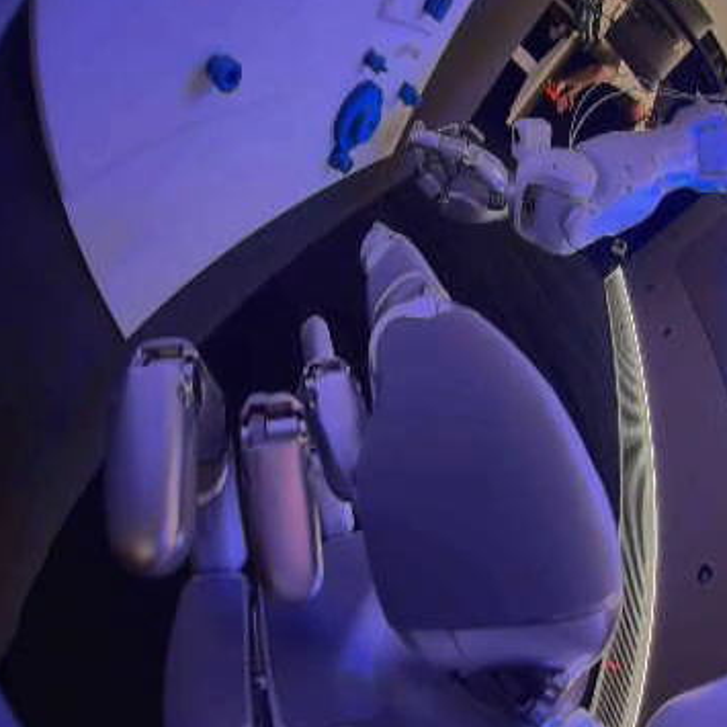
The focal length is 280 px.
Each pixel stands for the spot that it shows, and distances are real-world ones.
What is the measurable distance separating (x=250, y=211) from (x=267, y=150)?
4.9 cm

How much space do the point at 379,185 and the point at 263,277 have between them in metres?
0.26

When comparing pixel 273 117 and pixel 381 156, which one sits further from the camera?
pixel 381 156

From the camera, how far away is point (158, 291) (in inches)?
6.74

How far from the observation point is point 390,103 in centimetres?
26.4

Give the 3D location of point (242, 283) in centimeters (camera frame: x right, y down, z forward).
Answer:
(-13.6, -7.1, 29.1)

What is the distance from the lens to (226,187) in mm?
168

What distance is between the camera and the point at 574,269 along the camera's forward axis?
1.66 metres

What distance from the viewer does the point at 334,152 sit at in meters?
0.25

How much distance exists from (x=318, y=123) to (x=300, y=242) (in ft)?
0.53

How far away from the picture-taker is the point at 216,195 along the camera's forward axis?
0.538 ft

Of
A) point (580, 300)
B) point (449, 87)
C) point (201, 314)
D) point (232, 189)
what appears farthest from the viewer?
point (580, 300)

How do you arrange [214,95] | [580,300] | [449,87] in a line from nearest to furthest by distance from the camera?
[214,95] → [449,87] → [580,300]

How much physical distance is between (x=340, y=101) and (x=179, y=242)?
0.16 m

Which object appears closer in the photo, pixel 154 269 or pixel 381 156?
pixel 154 269

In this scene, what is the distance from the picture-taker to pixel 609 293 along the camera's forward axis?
174.8cm

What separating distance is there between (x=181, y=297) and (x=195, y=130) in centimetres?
12.7

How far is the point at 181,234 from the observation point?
15.8 cm

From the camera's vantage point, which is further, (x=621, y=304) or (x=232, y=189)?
(x=621, y=304)

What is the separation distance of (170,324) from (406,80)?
0.32 meters

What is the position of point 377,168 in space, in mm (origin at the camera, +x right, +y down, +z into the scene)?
(17, -244, 392)

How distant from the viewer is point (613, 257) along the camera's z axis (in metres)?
1.77

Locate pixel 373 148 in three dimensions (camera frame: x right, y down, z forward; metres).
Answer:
(0.008, -0.226, 0.321)
